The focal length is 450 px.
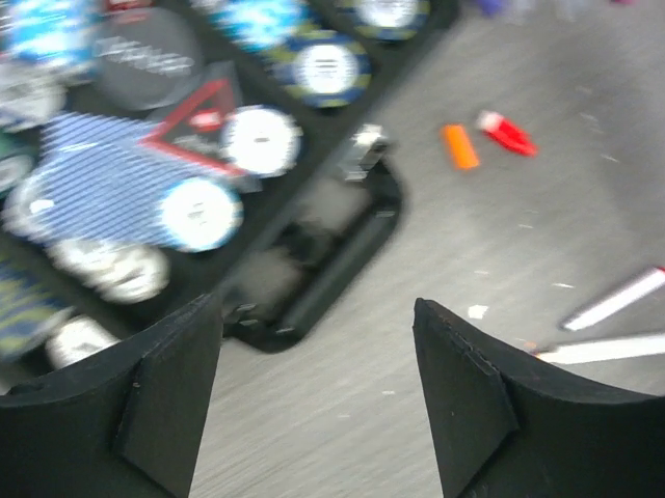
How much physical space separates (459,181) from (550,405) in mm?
263

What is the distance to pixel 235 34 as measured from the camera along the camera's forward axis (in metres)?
0.238

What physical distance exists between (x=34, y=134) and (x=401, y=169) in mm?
214

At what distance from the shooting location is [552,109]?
312mm

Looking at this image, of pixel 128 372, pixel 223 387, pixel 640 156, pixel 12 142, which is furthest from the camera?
pixel 640 156

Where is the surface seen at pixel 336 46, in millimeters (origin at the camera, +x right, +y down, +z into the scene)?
(2, -110, 243)

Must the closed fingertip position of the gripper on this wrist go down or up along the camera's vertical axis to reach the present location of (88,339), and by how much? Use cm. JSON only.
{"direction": "down", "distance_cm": 3.4}

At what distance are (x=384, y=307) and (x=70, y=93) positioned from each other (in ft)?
0.731

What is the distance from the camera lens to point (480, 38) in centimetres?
30.5

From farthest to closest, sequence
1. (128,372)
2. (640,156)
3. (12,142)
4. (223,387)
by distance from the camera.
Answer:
(640,156)
(223,387)
(12,142)
(128,372)

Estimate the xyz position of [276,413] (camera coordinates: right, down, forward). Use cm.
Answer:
(-3.8, 11.1, 30.0)

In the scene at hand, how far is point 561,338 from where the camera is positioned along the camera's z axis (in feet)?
1.047

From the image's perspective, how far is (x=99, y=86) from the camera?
0.229 meters

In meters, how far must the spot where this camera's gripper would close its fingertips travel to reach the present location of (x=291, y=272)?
0.149

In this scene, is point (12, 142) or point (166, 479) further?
point (12, 142)

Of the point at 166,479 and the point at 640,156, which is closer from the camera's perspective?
the point at 166,479

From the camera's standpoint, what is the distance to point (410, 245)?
306 millimetres

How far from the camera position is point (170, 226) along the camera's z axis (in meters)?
0.237

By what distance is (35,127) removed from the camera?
0.227 meters

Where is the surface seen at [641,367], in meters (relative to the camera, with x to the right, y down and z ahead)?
(0.224, 0.086, 0.326)

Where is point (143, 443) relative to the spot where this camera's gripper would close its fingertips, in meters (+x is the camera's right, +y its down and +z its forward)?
(-0.030, 0.018, -0.066)

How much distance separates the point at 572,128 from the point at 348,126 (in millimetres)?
173

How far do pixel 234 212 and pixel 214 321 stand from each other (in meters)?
0.119

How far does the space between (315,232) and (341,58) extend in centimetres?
10.1

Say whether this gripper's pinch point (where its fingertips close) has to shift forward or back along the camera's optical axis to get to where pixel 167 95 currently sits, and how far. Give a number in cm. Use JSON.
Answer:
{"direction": "forward", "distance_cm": 8.2}

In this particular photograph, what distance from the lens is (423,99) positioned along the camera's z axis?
0.994 feet

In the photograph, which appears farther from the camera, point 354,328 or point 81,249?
point 354,328
